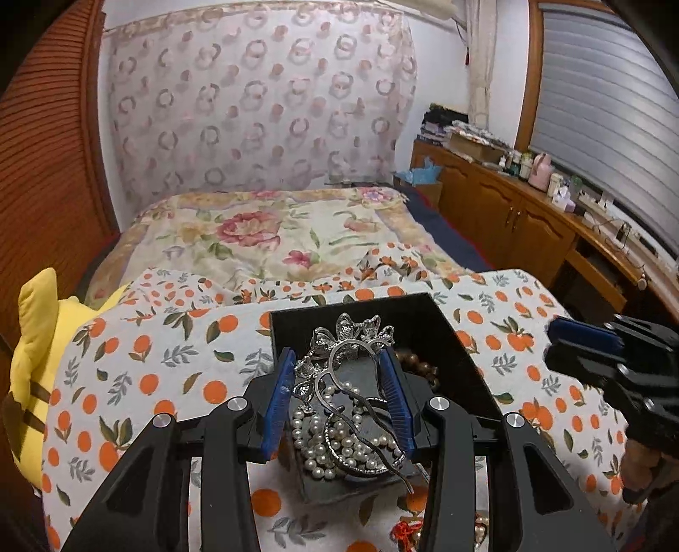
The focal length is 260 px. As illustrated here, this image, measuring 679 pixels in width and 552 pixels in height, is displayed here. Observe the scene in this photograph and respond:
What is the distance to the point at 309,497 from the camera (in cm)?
12.9

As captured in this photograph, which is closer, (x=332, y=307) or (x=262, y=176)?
(x=332, y=307)

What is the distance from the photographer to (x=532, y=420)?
0.173 m

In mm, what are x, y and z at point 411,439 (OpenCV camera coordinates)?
(21, 44, 66)

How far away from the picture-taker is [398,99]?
1591 mm

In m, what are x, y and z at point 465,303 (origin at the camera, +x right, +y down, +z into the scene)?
(0.152, 0.018, 0.290)

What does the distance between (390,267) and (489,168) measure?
1.305m

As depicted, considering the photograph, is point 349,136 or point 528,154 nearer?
point 528,154

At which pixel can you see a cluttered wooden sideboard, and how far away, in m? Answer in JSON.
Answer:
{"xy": [509, 203], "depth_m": 1.200}

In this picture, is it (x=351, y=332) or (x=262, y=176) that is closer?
(x=351, y=332)

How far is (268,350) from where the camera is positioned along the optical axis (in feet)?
0.721

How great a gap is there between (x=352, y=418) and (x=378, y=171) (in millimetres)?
2115

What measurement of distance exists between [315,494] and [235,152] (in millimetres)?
1958

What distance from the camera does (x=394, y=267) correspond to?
630 millimetres

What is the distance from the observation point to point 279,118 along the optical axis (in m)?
1.520

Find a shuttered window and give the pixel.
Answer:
(603, 105)

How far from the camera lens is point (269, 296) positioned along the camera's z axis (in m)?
0.645

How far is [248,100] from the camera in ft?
4.471

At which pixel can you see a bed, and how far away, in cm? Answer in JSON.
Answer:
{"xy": [272, 238], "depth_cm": 89.6}

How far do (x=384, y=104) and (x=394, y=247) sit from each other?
161.2 centimetres
